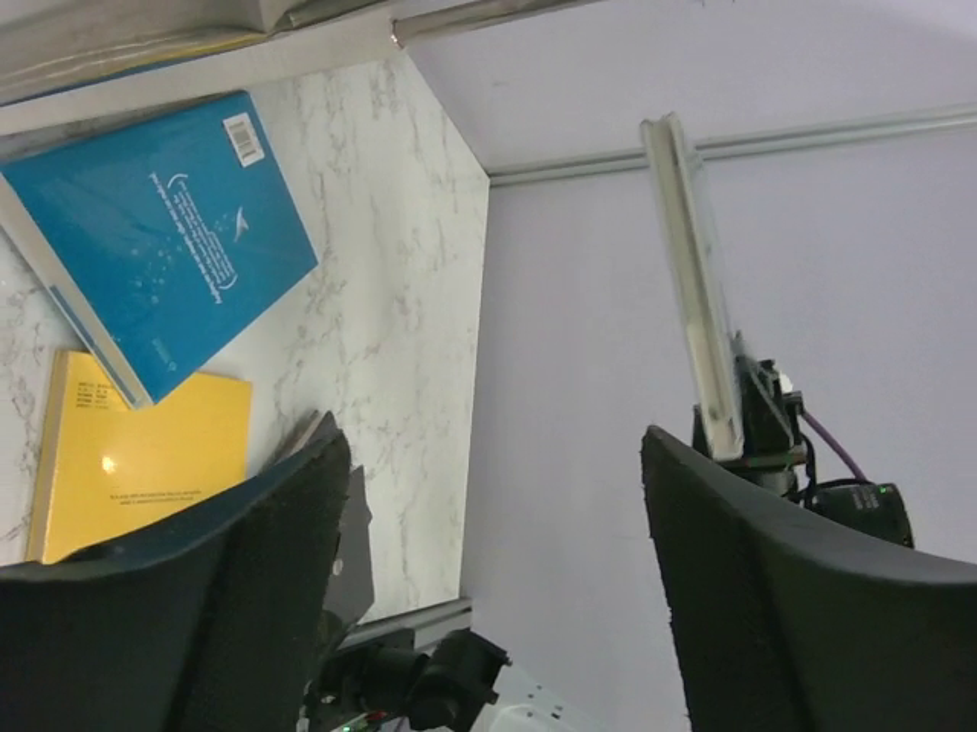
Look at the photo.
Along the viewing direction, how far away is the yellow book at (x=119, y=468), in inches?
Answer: around 14.5 in
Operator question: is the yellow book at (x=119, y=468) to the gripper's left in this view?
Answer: yes
